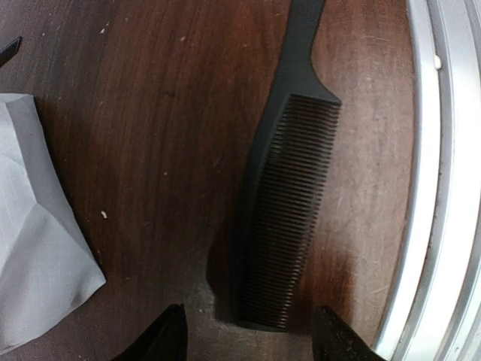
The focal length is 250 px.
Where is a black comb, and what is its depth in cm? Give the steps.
Position in the image: (289, 156)
Opposite edges: (249, 156), (326, 173)
Span in pixels = √((326 - 249)² + (173 - 156)²) = 79 px
Actual span ≈ 3.5 cm
Distance from the camera = focal length · actual span / span in pixels = 250 · 3.5 / 79 = 11.1 cm
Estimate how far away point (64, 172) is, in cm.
13.6
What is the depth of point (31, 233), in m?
0.085
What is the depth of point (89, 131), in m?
0.131
